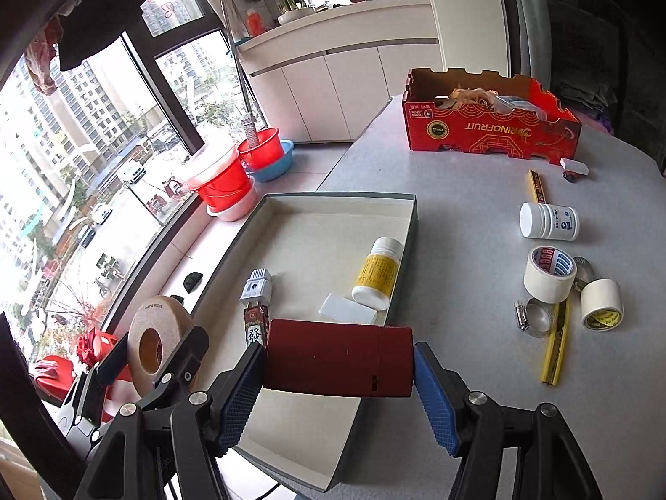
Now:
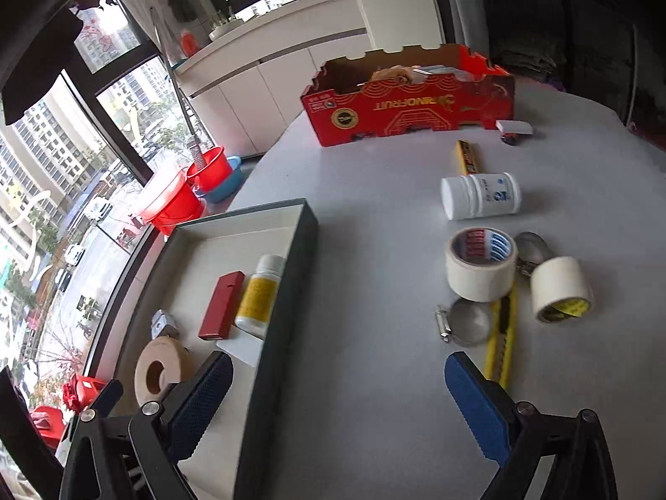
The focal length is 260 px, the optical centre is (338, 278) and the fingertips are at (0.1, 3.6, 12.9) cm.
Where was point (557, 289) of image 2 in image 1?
[601, 302]
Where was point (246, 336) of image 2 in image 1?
[356, 306]
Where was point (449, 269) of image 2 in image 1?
[527, 274]
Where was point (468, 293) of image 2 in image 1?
[539, 295]
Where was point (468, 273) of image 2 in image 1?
[543, 278]
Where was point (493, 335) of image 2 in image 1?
[553, 331]
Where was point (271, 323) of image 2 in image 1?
[393, 296]
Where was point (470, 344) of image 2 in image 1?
[537, 335]
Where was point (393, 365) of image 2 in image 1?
[481, 344]
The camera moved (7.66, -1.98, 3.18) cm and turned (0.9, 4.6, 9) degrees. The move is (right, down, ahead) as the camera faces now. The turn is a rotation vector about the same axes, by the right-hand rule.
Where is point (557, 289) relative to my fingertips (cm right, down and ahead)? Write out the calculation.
Match in image 1: (601, 302)
Lens distortion: too large to triangulate
Estimated depth ~ 11.8 cm
Right of the camera ~ 13.5 cm
Down from the camera ~ 0.7 cm
From the fingertips = (right, down, depth) - fingertips = (13.5, 0.7, 11.8) - (0.1, 3.6, 12.9) = (13.4, -2.9, -1.1) cm
Between the fingers? no
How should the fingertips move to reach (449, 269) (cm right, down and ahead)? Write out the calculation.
Match in image 1: (527, 274)
Lens distortion: too large to triangulate
Estimated depth ~ 17.0 cm
Right of the camera ~ 7.8 cm
Down from the camera ~ -0.7 cm
From the fingertips = (right, down, depth) - fingertips = (7.8, -0.7, 17.0) - (0.1, 3.6, 12.9) = (7.7, -4.3, 4.1) cm
Between the fingers? no
